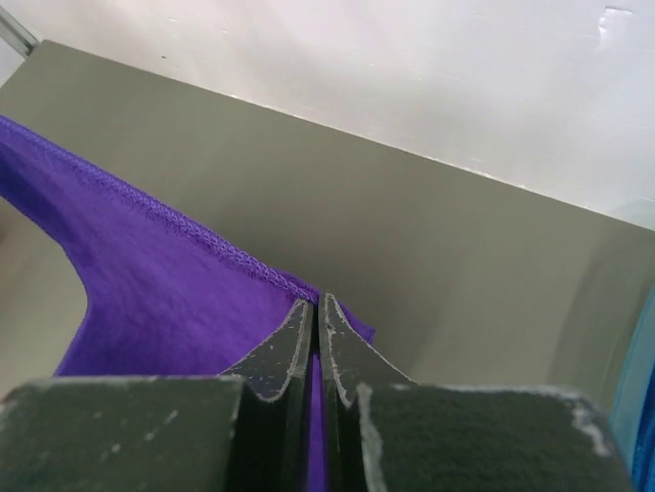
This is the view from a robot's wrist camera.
Checking the surface at (x=295, y=63) against the surface at (x=375, y=369), the farther from the camera turns out to be the surface at (x=295, y=63).
The surface at (x=567, y=93) and the surface at (x=18, y=330) sit about 53.3 centimeters from each other.
Comparing the surface at (x=430, y=139) and the surface at (x=202, y=175), the smaller distance from the camera belongs to the surface at (x=430, y=139).
Between the surface at (x=150, y=151) and the surface at (x=567, y=93), the nearer to the camera turns out to be the surface at (x=567, y=93).
Along the camera's viewing axis, the surface at (x=18, y=330) is 41.3 centimeters out.
The distance separating the surface at (x=202, y=175) and the surface at (x=150, y=151) is roughly 8.4 centimeters.
